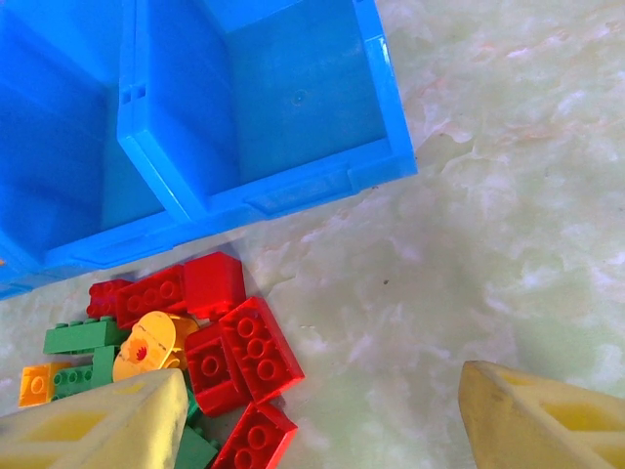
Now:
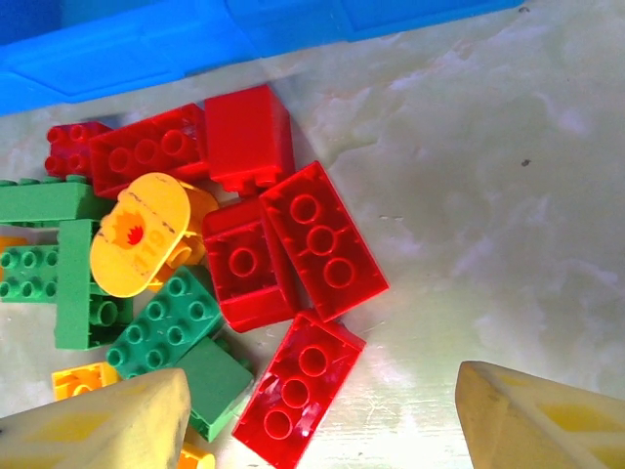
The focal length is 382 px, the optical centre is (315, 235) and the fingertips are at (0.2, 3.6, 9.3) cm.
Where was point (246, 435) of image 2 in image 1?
out of view
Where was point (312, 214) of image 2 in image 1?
[250, 331]
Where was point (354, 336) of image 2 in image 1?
[285, 413]
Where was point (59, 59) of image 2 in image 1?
[99, 249]
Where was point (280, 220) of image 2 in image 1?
[232, 335]
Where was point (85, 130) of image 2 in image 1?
[113, 285]
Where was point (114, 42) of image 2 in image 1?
[131, 237]
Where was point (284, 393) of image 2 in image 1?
[236, 461]
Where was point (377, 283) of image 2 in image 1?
[288, 376]
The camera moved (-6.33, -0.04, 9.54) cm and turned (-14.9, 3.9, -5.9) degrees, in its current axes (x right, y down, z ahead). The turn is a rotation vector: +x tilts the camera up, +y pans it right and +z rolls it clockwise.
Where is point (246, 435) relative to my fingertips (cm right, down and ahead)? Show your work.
In image 1: out of view, so can't triangulate
Depth by eye ≈ 16.7 cm
Right of the camera = (x - centre x) * depth / focal length = (246 - 315) * 16.7 / 382 = -3.0 cm
Down from the camera = (y - centre y) * depth / focal length = (435 - 235) * 16.7 / 382 = 8.7 cm
Offset = (right, down, depth) - fingertips = (-3.0, 8.7, 16.7) - (0.2, 3.6, 9.3) = (-3.2, 5.1, 7.4) cm
Is that point where the fingertips would close? no
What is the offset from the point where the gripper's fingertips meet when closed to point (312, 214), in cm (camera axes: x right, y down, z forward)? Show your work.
In image 1: (250, 331)
Lens distortion: small
Without the rotation = (250, 331) rotated by (14.9, -3.9, 5.9) degrees = (221, 222)
Disparity in x = 221 - 312 = -91 px
Pixels from centre = 221 - 315 = -94 px
Depth = (focal length * move right - pixels from centre * move ahead) / disparity = (382 * (-6.33) - (-94) * 9.54) / (-91) = (-2418.06 - (-896.76)) / (-91) = -1521.3 / (-91) = 16.7 cm
Right of the camera = (x - centre x) * depth / focal length = (312 - 315) * 16.7 / 382 = -0.1 cm
Down from the camera = (y - centre y) * depth / focal length = (214 - 235) * 16.7 / 382 = -0.9 cm
Offset = (right, down, depth) - fingertips = (-0.1, -0.9, 16.7) - (0.2, 3.6, 9.3) = (-0.3, -4.5, 7.4) cm
Is that point where the fingertips would close? no
